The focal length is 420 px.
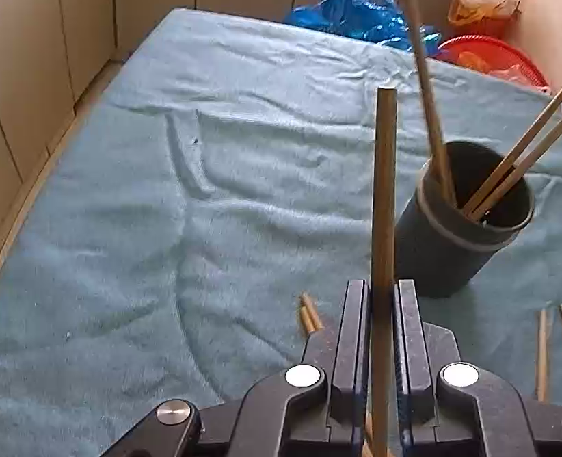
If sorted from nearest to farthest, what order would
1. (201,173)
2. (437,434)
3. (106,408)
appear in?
(437,434) < (106,408) < (201,173)

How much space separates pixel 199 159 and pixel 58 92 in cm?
118.1

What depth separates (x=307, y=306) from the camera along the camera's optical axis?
0.30 meters

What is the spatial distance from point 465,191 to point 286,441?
10.78 inches

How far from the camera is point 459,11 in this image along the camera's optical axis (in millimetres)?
1056

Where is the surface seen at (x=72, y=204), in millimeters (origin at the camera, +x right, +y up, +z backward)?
(-178, 15, -325)

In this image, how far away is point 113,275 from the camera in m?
0.29

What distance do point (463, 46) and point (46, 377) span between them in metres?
1.01

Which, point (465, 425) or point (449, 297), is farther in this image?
point (449, 297)

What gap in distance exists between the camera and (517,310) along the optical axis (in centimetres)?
31.2

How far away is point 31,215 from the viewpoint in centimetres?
31.1

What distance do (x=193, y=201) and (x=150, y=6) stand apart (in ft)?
4.68

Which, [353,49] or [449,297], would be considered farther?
[353,49]

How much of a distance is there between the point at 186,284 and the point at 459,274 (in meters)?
0.20

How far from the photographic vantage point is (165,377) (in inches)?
10.15

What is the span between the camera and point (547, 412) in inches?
2.62

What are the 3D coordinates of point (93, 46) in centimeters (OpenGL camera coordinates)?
(-75.5, 65.0, -139.0)

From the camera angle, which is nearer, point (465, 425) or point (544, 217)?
point (465, 425)

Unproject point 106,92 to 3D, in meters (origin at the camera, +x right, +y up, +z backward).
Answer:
(-0.195, 0.137, -0.412)

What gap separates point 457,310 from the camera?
1.019ft

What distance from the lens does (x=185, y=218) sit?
0.33 metres

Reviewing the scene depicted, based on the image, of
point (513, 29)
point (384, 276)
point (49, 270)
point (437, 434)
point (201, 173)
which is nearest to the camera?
point (437, 434)

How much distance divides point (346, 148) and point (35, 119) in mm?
1160
